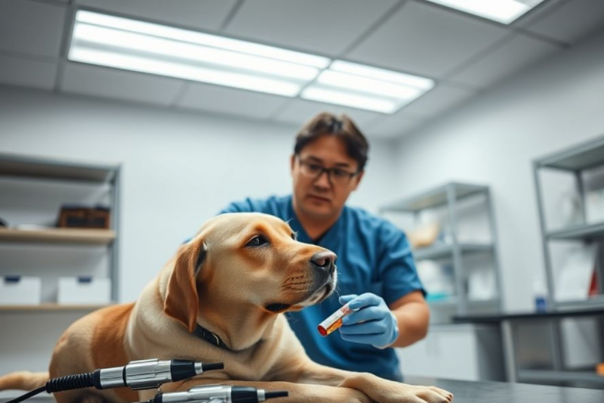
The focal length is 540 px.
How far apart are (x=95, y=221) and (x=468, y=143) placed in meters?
2.53

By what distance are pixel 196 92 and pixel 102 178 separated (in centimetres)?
80

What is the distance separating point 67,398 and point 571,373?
2316mm

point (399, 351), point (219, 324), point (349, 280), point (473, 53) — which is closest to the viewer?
point (219, 324)

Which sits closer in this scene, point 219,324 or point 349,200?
point 219,324

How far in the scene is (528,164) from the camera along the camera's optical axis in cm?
338

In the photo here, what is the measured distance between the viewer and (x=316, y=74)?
325cm

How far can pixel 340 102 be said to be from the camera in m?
3.70

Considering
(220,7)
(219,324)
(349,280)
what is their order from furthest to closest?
(220,7)
(349,280)
(219,324)

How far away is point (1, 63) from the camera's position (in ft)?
9.85

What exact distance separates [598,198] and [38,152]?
3222mm

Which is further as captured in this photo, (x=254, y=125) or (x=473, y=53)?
(x=254, y=125)

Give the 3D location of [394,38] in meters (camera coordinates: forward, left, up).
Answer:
(2.85, -0.49, 0.86)

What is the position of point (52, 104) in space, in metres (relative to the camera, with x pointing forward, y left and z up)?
(3.42, 1.58, 0.61)

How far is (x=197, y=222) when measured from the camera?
3.72 metres

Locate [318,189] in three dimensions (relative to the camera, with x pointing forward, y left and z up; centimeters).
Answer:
(145, -5, 3)

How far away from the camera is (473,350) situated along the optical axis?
2932 millimetres

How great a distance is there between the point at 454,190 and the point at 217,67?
5.55 feet

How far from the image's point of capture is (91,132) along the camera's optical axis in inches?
138

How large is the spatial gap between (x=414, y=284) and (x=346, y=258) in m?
0.19

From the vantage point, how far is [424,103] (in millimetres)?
3766

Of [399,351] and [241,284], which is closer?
[241,284]

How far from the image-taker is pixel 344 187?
1486mm
